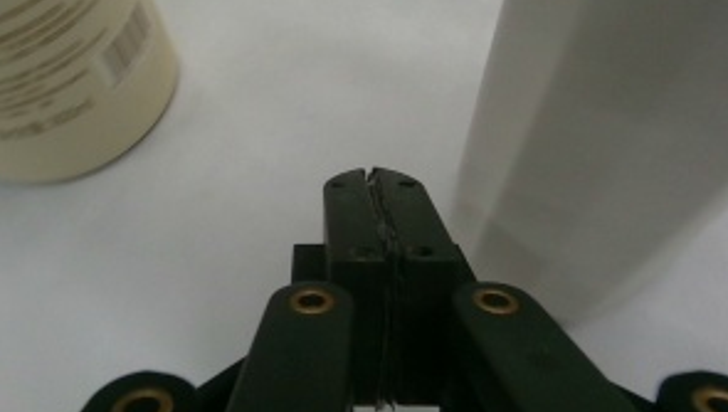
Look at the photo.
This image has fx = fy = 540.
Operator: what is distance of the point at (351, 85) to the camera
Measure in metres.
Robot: Maybe 0.179 metres.
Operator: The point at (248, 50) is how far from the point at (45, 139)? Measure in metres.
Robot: My estimate is 0.075 metres.
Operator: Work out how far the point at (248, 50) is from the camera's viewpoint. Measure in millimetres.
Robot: 188 millimetres.
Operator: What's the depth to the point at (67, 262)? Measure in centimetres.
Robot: I'd estimate 15.0 centimetres.
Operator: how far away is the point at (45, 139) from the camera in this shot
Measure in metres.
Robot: 0.144 metres, roughly.
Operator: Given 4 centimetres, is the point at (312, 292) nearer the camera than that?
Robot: Nope
